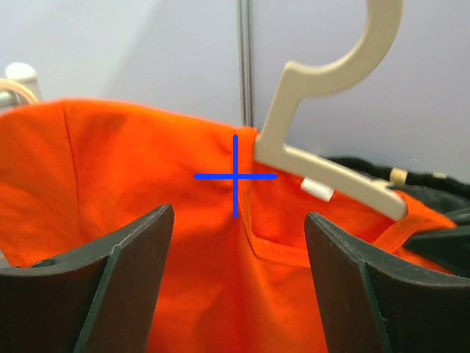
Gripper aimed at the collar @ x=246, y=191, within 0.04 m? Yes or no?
yes

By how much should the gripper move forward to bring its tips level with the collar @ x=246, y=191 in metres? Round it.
0.04 m

